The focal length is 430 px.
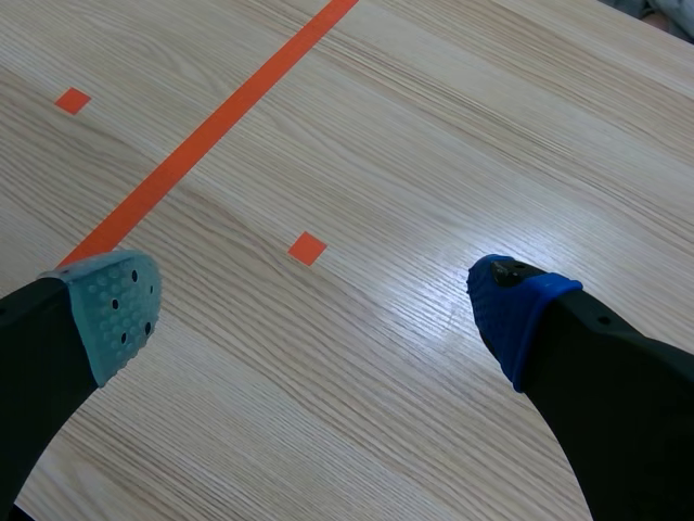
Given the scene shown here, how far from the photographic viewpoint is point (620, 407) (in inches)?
2.84

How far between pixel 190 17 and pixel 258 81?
0.096 m

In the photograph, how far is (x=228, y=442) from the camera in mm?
246

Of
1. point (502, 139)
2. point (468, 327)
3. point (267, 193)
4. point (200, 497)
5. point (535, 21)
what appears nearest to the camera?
point (200, 497)

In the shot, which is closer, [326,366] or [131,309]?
[131,309]

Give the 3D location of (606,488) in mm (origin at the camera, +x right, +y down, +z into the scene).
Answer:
(46, 42, 76)

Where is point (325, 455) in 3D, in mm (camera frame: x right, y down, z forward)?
(-16, 116, 248)

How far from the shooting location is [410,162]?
335 millimetres

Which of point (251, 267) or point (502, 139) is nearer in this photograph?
point (251, 267)

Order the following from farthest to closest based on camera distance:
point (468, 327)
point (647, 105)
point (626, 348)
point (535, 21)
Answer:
point (535, 21) → point (647, 105) → point (468, 327) → point (626, 348)

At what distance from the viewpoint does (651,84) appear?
39.6 centimetres

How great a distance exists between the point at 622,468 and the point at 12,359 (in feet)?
0.348

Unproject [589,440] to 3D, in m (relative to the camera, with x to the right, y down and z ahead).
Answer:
(0.045, 0.035, 0.080)

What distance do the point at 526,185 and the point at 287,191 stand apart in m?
0.188

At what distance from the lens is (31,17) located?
0.356 metres

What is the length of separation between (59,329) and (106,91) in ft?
1.065

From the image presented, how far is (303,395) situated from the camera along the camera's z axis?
260mm

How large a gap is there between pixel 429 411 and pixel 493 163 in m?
0.201

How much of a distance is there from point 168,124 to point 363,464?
0.925ft

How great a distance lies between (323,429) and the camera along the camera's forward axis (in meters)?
0.253

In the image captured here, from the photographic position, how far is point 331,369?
0.877 feet

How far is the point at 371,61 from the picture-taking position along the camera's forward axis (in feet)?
1.225
